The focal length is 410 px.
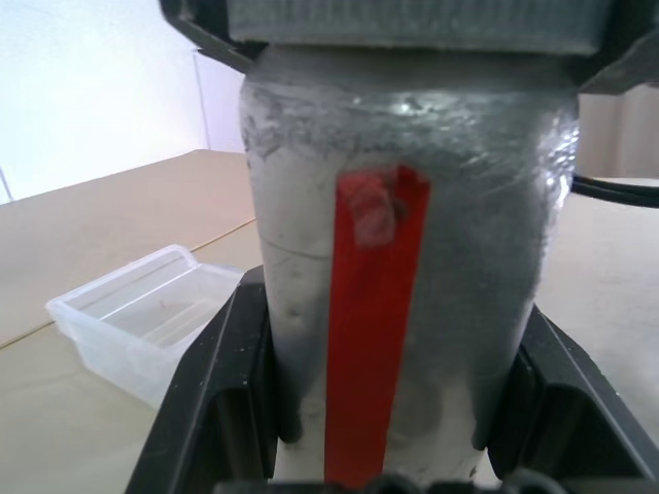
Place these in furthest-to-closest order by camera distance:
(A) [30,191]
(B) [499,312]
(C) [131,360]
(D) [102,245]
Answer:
(A) [30,191] → (D) [102,245] → (C) [131,360] → (B) [499,312]

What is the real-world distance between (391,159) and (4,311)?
0.380m

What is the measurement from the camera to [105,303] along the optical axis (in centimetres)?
25.5

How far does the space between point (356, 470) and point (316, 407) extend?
0.044ft

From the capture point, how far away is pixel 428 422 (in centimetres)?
6.3

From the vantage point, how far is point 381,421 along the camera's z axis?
2.45 inches

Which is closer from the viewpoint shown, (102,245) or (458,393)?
(458,393)

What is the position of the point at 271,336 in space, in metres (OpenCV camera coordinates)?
(-0.010, 0.015, 0.068)

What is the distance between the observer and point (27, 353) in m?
0.267

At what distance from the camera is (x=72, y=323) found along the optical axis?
0.221 metres

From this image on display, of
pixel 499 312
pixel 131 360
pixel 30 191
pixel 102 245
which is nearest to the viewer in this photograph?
pixel 499 312

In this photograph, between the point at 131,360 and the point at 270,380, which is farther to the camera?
the point at 131,360

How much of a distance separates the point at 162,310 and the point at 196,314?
0.023m

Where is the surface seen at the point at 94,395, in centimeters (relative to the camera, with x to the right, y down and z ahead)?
(-13.3, 8.4, 22.4)

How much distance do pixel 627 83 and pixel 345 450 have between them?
72mm

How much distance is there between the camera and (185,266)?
0.297m

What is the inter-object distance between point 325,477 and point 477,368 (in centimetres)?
3.2

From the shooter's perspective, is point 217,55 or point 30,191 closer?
point 217,55

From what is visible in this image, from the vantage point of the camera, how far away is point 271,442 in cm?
6.7

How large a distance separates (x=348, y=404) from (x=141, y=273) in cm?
25.4

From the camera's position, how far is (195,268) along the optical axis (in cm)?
29.9

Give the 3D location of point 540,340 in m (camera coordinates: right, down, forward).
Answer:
(0.034, 0.016, 0.067)

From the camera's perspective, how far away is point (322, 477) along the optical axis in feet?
0.236
